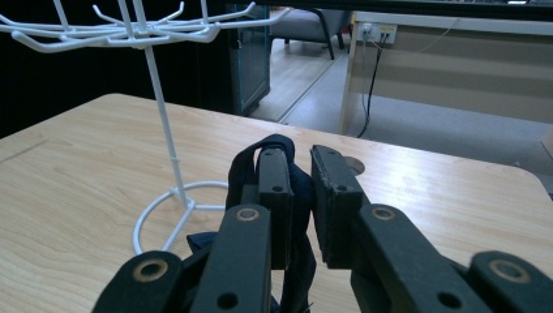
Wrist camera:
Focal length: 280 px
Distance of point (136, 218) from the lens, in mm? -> In this image, the depth of point (136, 218) is roughly 323mm.
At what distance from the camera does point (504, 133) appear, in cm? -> Relative to the camera, point (504, 133) sits at a depth of 175.0cm.
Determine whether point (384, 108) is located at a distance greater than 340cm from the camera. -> no
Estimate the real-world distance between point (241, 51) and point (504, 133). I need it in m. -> Taking depth into account, point (241, 51) and point (504, 133) are 1.680m apart.
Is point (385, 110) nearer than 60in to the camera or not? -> no
